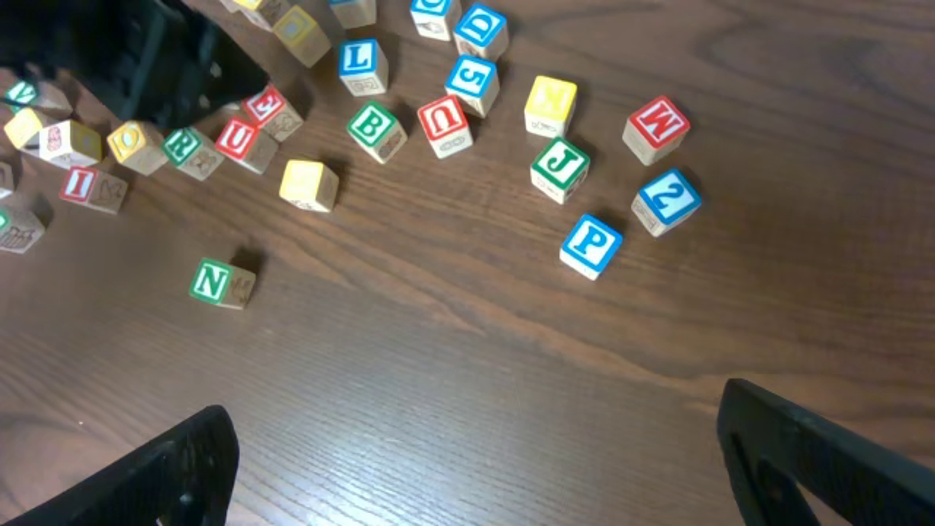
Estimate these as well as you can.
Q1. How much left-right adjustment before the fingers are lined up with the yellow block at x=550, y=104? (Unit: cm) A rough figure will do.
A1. right 6

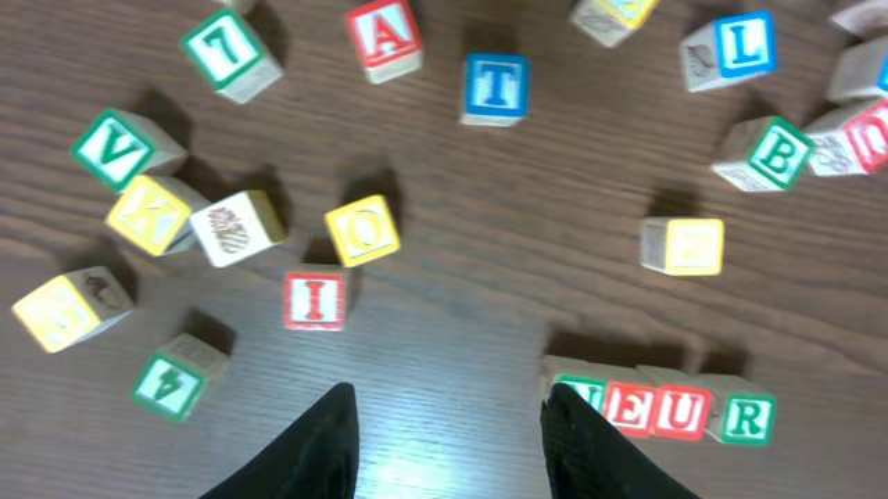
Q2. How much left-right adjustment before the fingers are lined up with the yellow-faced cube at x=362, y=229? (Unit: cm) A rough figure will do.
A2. left 4

